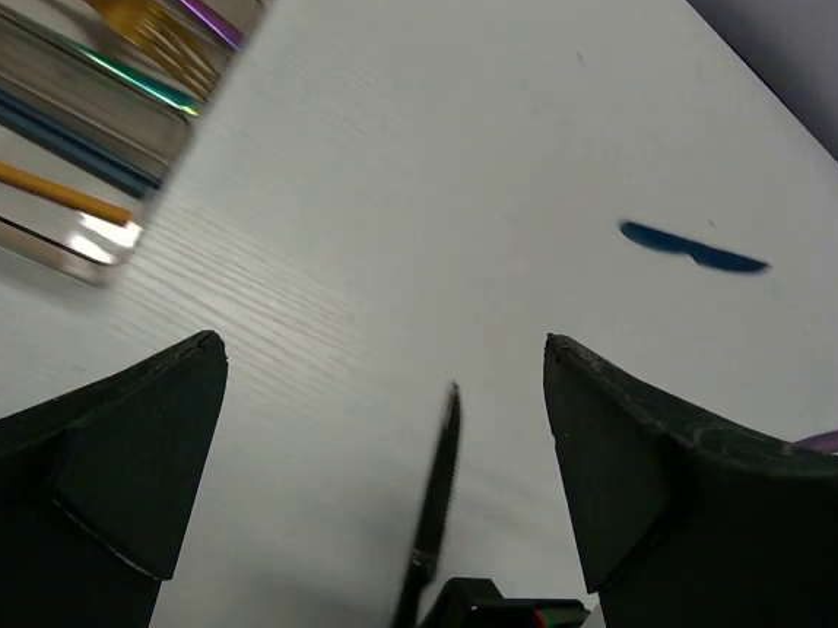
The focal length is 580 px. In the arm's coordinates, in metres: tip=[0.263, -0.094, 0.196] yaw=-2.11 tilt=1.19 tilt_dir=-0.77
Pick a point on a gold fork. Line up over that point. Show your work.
Gold fork: at (132, 15)
Spot straight below the gripper: (221, 386)
Offset right in the picture ≈ -0.068 m
Offset up in the picture ≈ 0.195 m
Picture right, in the arm's axes = (cos(yaw), sin(yaw)) = (cos(-2.11), sin(-2.11)) = (-0.513, -0.858)
Picture up, in the arm's axes = (-sin(yaw), cos(yaw)) = (0.858, -0.513)
Move = offset right × picture right + offset up × picture up = -0.068 × (-0.513, -0.858) + 0.195 × (0.858, -0.513) = (0.202, -0.042) m
New position = tip + move = (0.263, -0.094) + (0.202, -0.042) = (0.465, -0.136) m
Length of the move = √(0.202² + (-0.042)²) = 0.206 m
Already lined up (within 0.02 m)? 0.206 ≥ 0.02, so no
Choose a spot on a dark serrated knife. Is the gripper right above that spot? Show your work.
Dark serrated knife: at (428, 541)
Spot straight below the gripper: (221, 386)
Offset right in the picture ≈ 0.131 m
Offset up in the picture ≈ -0.088 m
Picture right, in the arm's axes = (cos(yaw), sin(yaw)) = (cos(-2.11), sin(-2.11)) = (-0.513, -0.858)
Picture up, in the arm's axes = (-sin(yaw), cos(yaw)) = (0.858, -0.513)
Move = offset right × picture right + offset up × picture up = 0.131 × (-0.513, -0.858) + (-0.088) × (0.858, -0.513) = (-0.143, -0.067) m
New position = tip + move = (0.263, -0.094) + (-0.143, -0.067) = (0.120, -0.161) m
Length of the move = √((-0.143)² + (-0.067)²) = 0.158 m
Lined up (within 0.02 m)? 0.158 ≥ 0.02, so no
